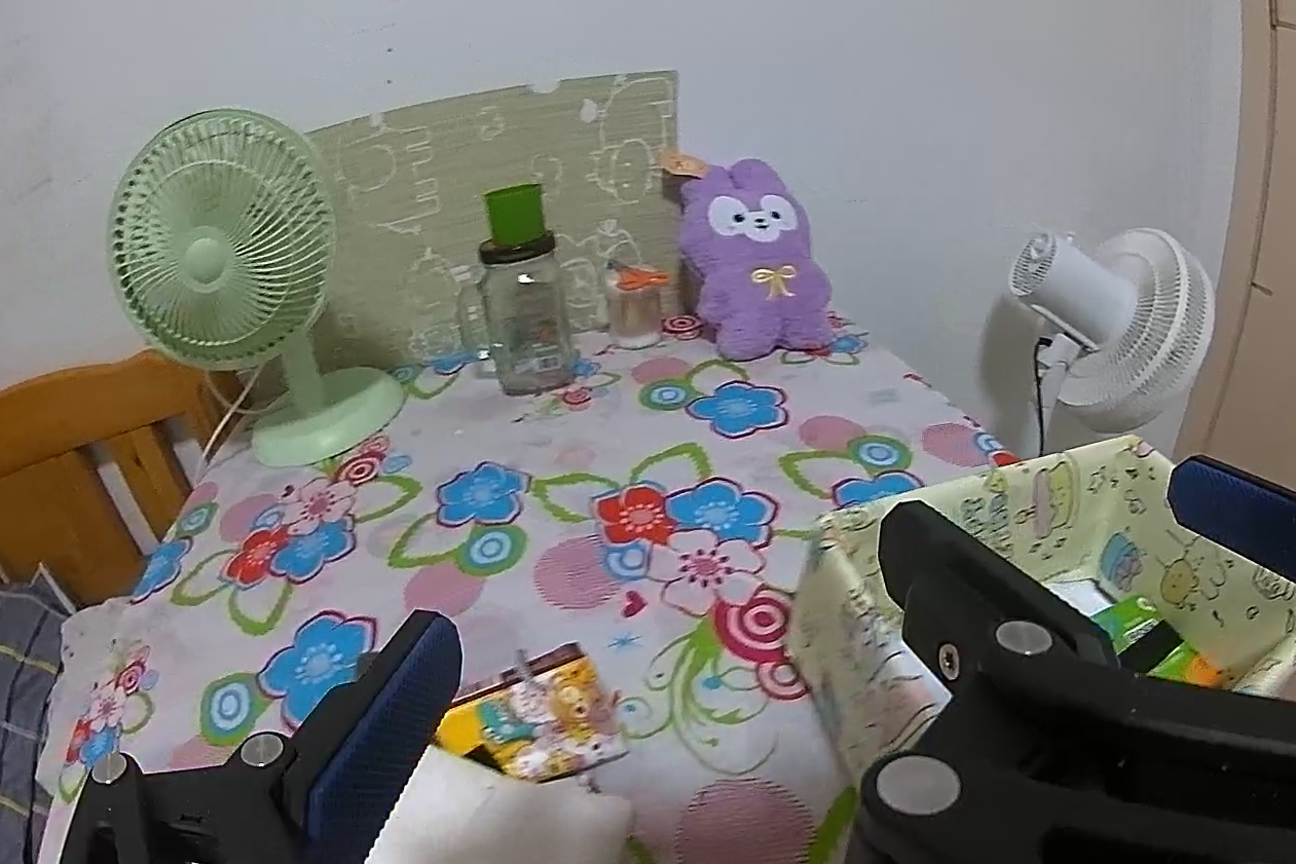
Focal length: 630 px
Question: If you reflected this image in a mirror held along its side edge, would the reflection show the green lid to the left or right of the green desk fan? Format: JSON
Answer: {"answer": "left"}

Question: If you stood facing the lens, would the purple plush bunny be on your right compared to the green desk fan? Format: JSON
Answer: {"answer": "no"}

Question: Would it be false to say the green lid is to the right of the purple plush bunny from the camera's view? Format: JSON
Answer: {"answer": "yes"}

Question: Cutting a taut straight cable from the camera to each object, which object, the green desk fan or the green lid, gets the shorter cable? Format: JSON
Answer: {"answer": "the green desk fan"}

